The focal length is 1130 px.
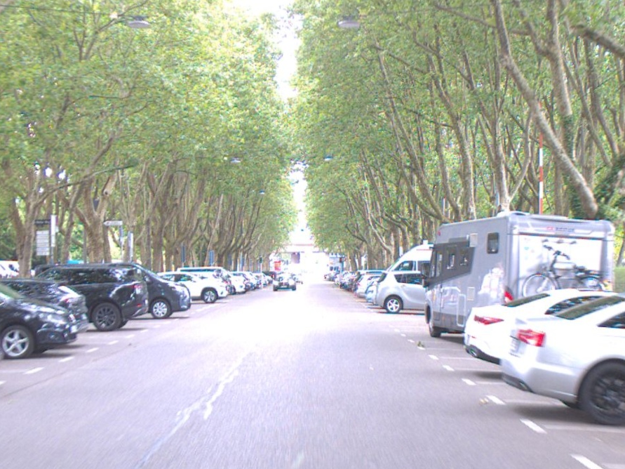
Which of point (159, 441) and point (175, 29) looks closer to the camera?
point (159, 441)

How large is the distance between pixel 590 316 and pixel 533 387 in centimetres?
96

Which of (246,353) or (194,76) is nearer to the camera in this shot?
(246,353)

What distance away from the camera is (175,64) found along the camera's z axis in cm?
5104

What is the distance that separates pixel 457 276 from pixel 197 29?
24948 millimetres

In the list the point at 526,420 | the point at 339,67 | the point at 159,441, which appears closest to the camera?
the point at 159,441

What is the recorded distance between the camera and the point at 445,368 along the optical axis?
19.4 meters

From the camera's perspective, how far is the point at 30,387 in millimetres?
16407

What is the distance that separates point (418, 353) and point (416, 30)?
22.5 meters

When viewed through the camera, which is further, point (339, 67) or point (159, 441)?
point (339, 67)

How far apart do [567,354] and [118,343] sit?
54.5 ft

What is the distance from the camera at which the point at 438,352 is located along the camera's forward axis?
23.0 metres

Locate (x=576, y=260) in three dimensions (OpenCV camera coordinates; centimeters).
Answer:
(541, 50, 2312)

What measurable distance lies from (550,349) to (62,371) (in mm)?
9719

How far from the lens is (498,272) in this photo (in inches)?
939

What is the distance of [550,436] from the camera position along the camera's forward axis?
11.0 metres

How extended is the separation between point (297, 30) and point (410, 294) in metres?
18.3

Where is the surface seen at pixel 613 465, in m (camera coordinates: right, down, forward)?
(2.47, 1.81, 9.19)

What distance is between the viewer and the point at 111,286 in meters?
32.3

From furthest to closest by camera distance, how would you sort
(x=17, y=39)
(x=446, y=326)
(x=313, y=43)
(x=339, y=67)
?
(x=339, y=67) → (x=313, y=43) → (x=17, y=39) → (x=446, y=326)

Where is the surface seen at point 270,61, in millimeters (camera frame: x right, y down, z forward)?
(-2535, -9948, 68781)

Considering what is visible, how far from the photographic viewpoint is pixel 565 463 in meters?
9.37

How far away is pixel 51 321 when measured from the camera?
73.4 ft
